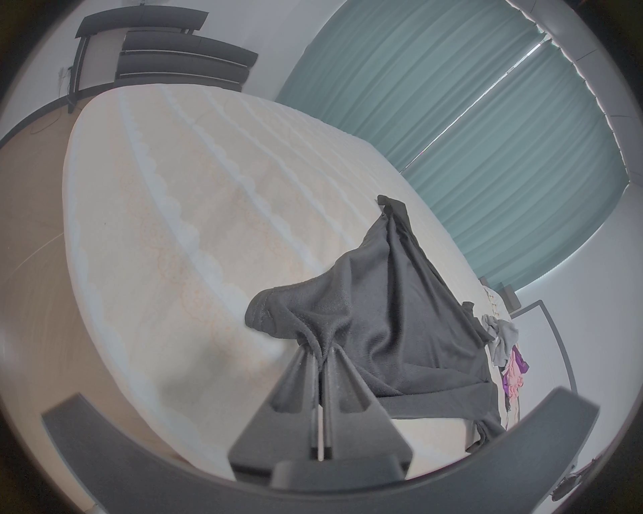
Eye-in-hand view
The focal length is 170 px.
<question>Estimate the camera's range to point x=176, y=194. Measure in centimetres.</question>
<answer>around 10.7 centimetres</answer>
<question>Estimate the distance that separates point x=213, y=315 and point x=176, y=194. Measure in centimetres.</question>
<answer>around 9.9 centimetres</answer>
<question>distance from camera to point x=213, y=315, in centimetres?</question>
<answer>around 9.0 centimetres</answer>
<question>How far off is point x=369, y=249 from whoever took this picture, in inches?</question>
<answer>around 7.9 inches</answer>
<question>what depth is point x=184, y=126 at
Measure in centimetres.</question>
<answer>around 14.3 centimetres</answer>
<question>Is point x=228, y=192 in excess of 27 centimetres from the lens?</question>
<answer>no</answer>
